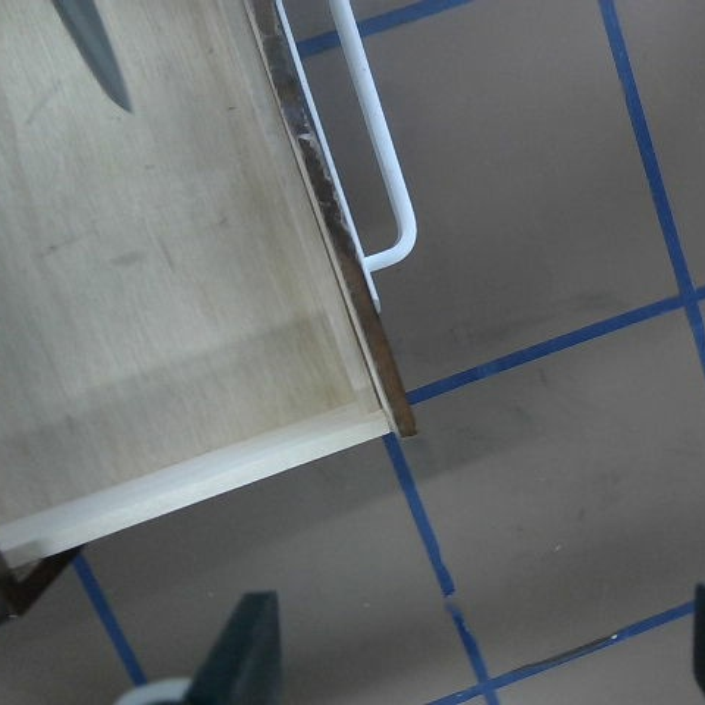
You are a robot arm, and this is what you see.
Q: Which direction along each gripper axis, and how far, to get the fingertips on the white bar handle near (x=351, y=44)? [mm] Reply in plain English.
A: The white bar handle near (x=351, y=44) is 50 millimeters left, 187 millimeters up and 173 millimeters forward.
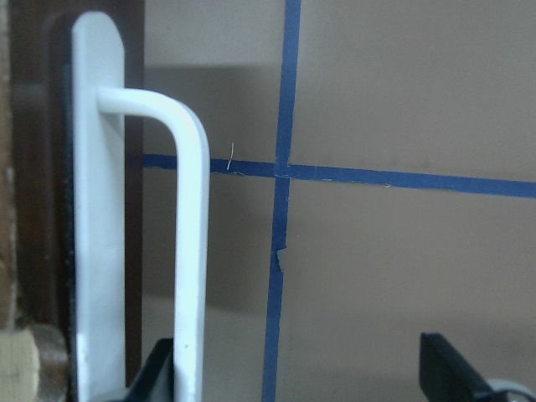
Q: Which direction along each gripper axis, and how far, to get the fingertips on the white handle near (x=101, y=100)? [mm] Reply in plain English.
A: The white handle near (x=101, y=100) is 67 millimeters left, 95 millimeters up and 24 millimeters back.
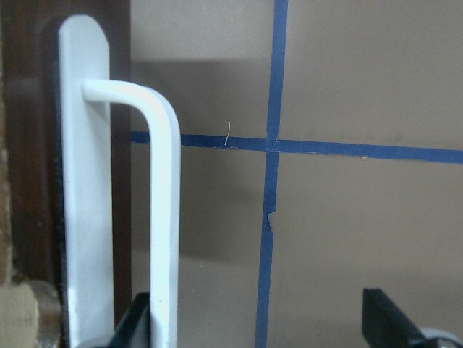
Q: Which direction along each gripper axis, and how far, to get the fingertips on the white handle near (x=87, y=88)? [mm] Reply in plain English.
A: The white handle near (x=87, y=88) is 67 millimeters left, 94 millimeters up and 23 millimeters back.
